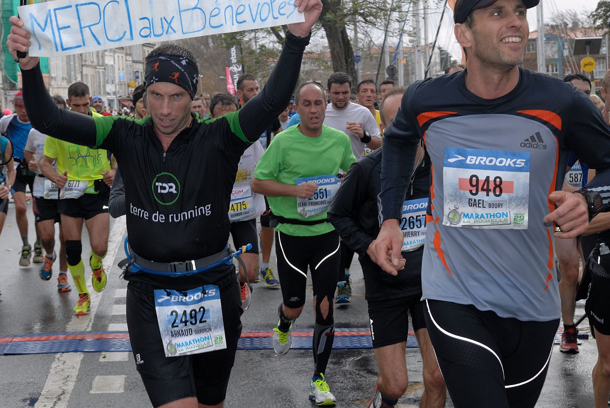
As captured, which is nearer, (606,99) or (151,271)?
(151,271)

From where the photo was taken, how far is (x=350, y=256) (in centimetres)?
930

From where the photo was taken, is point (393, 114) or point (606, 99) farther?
point (606, 99)

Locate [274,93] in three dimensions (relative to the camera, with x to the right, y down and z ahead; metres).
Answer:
(-0.12, -0.44, 3.80)

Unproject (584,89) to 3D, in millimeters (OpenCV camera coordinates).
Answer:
(3352, -1379, 11673)

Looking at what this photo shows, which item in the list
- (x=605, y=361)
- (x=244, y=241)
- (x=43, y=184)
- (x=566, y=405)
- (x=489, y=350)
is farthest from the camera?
(x=43, y=184)

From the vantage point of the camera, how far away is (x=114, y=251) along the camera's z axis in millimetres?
12928

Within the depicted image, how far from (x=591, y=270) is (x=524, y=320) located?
2.09 meters

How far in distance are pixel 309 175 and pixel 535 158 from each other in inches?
137

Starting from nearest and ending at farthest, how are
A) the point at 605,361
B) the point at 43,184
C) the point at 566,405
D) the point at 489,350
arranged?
the point at 489,350 → the point at 605,361 → the point at 566,405 → the point at 43,184

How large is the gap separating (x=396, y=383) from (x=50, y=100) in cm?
238

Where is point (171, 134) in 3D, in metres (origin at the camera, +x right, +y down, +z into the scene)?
(-0.56, -0.29, 4.00)

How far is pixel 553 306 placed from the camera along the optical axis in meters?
3.57

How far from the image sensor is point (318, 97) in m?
6.73

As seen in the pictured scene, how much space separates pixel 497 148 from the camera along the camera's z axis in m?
3.50

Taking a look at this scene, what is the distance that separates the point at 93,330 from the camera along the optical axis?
8.31m

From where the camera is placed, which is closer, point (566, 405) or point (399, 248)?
point (399, 248)

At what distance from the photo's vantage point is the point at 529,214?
350cm

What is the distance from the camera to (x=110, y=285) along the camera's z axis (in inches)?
421

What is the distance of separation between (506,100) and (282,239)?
3427mm

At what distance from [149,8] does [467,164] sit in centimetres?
152

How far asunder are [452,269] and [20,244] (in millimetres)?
11780

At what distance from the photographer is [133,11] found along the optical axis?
4043 mm
